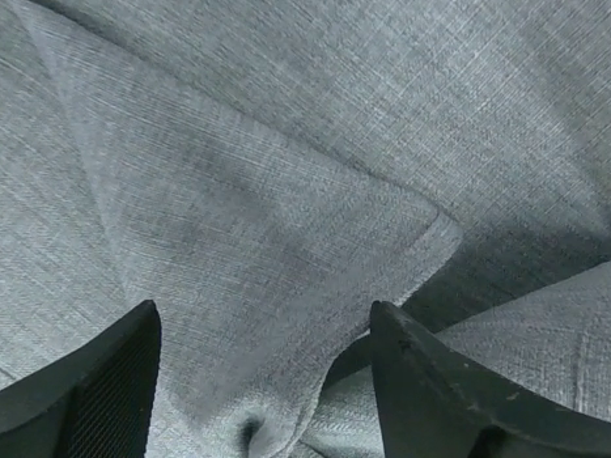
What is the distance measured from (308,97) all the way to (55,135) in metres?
0.075

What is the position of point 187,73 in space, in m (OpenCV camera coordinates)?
(-0.034, -0.044, 0.159)

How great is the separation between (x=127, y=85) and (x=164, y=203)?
36 millimetres

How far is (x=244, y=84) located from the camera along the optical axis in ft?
0.530

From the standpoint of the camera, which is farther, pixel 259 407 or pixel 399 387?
pixel 259 407

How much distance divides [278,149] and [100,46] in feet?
0.189

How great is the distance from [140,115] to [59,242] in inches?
1.96

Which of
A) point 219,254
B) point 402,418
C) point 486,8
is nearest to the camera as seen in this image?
point 402,418

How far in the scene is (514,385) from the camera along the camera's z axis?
94 millimetres

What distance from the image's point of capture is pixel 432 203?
0.180 meters

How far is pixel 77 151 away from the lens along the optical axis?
0.541 feet

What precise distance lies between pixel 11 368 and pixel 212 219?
0.305 ft

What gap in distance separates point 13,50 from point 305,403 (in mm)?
129

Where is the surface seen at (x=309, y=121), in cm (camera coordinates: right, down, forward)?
(0.1, -3.2, 16.8)

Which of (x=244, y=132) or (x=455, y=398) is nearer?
(x=455, y=398)

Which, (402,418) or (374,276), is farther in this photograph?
(374,276)

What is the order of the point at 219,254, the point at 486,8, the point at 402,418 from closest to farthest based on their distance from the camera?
the point at 402,418 → the point at 486,8 → the point at 219,254

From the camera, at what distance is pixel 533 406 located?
8.4cm

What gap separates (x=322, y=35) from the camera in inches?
6.21

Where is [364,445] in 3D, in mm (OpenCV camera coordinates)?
(19, 71, 184)

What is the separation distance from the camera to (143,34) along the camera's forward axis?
15.3 cm

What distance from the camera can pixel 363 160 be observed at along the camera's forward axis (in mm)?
174

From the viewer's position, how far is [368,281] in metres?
0.175
